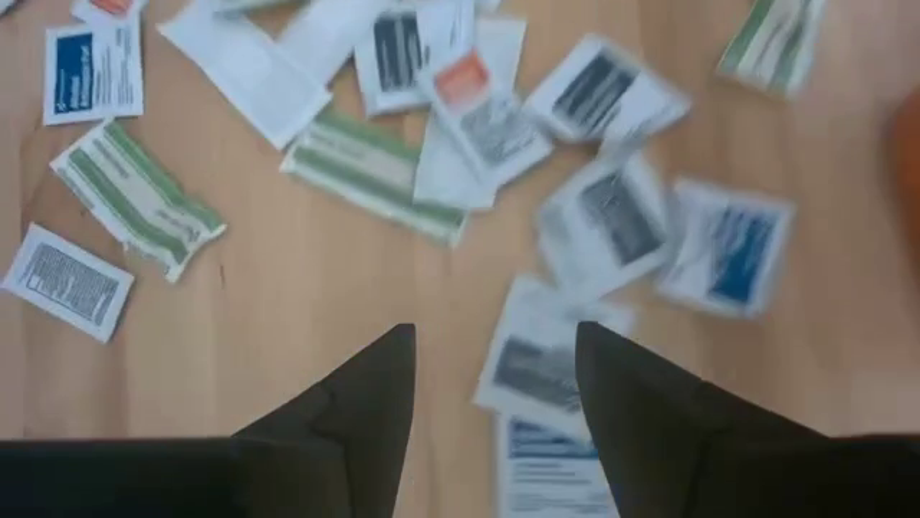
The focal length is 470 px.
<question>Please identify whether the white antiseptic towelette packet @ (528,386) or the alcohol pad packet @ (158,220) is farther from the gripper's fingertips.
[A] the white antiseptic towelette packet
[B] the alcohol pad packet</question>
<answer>[B]</answer>
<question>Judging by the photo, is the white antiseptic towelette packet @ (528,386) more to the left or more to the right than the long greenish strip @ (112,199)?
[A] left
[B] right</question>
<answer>[B]</answer>
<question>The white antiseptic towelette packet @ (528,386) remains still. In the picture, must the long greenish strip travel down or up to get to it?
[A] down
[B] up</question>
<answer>[A]</answer>
